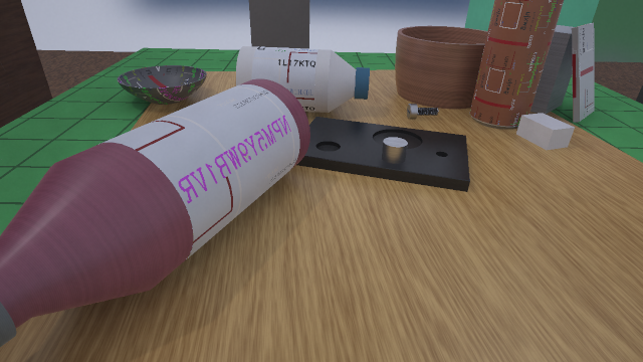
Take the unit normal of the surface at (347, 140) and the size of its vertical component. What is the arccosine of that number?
0°
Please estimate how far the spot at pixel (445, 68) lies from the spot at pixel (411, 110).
6 cm
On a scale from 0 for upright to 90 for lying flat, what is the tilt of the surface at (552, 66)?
0°
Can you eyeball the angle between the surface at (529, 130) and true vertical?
0°
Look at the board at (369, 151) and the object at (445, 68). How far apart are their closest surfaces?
9 cm
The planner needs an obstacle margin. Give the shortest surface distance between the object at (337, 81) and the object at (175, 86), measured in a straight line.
5 cm
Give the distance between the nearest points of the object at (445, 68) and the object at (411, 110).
3 cm
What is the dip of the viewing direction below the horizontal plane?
30°
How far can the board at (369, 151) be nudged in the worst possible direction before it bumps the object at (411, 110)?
4 cm
